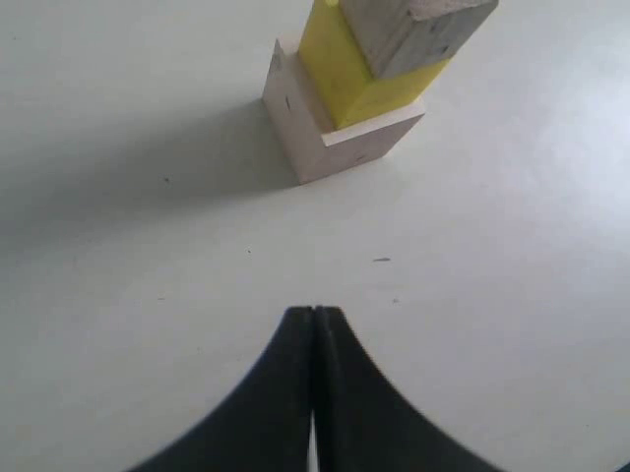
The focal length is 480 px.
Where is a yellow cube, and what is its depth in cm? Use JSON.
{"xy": [355, 97], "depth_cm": 27.7}
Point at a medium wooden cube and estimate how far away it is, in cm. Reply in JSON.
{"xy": [404, 36], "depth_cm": 22.4}
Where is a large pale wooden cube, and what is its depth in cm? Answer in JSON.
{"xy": [320, 151], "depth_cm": 32.4}
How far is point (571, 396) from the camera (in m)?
0.385
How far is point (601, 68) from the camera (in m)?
0.495
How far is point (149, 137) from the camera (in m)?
0.366
